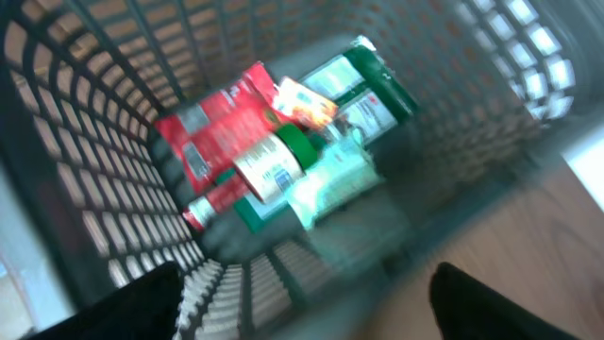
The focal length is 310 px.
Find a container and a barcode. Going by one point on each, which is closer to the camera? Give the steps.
Container: at (109, 62), depth ~ 28.5 cm
Barcode: at (198, 165), depth ~ 37.3 cm
Comparison: 28.5 < 37.3
Answer: container
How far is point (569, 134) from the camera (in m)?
0.220
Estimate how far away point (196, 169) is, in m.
0.373
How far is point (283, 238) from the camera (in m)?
0.402
